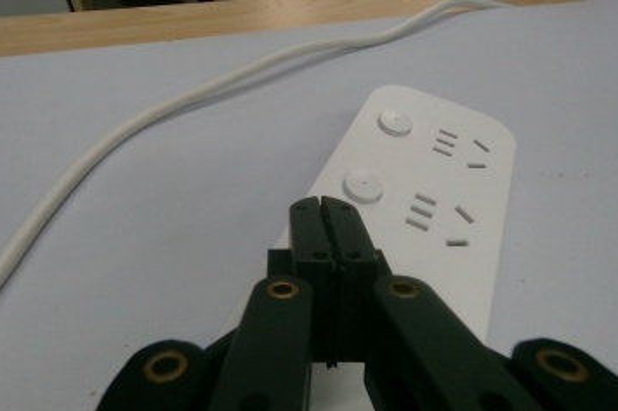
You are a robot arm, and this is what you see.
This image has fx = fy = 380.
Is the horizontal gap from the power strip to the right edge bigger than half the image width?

No

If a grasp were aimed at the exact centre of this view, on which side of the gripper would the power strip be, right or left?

Right

